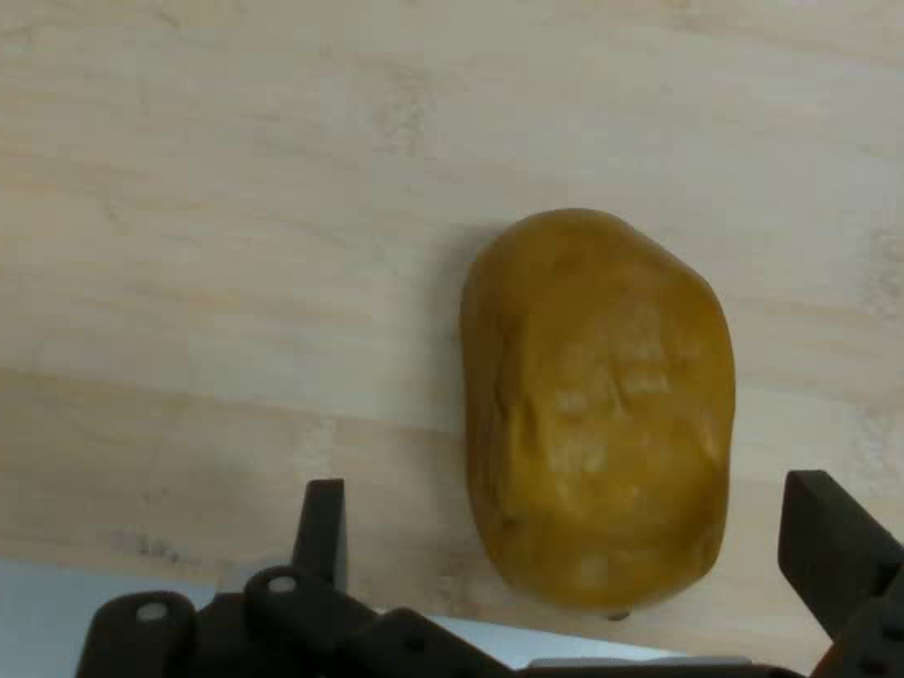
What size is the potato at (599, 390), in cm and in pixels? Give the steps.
Actual size ≈ 8.4 cm
Edges: (591, 212), (609, 609)
Apparent size = √((609 - 591)² + (609 - 212)²) = 397 px
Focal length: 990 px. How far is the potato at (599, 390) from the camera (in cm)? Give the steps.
Distance = focal length · actual size / apparent size = 990 · 8.4 / 397 = 20.9 cm
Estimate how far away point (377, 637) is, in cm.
11.6
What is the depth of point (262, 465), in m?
0.233
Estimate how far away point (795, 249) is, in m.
0.252
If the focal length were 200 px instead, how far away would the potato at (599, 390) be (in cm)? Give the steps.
Distance = focal length · actual size / apparent size = 200 · 8.4 / 397 = 4.2 cm
